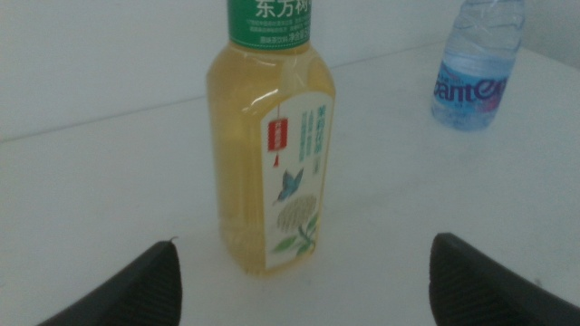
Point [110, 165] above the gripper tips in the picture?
yes

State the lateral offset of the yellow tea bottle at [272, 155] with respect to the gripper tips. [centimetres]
1.3 centimetres to the left

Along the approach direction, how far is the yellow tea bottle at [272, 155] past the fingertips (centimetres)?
9.4 centimetres

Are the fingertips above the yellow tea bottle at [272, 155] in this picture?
no

